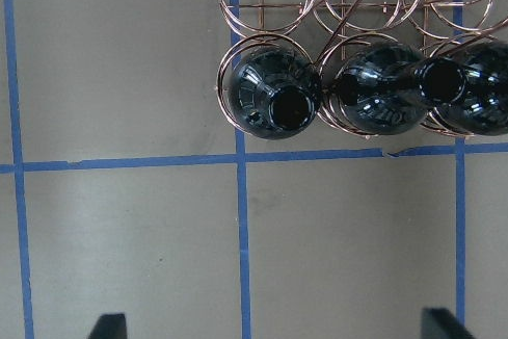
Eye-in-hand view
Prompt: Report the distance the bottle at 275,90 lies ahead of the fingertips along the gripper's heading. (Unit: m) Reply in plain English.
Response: In the gripper's forward direction, the gap from the tips to the bottle at 275,90 measures 0.116 m.

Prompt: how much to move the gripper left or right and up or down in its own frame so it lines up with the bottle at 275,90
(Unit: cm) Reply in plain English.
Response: Aligning the claw with the bottle at 275,90 in the tool frame takes 1.0 cm right and 7.4 cm up.

